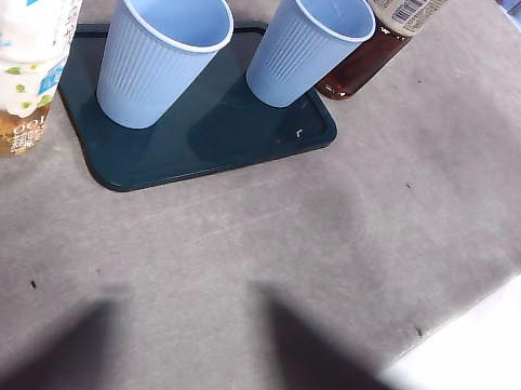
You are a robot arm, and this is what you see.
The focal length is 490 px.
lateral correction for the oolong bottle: Left
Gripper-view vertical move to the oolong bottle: Up
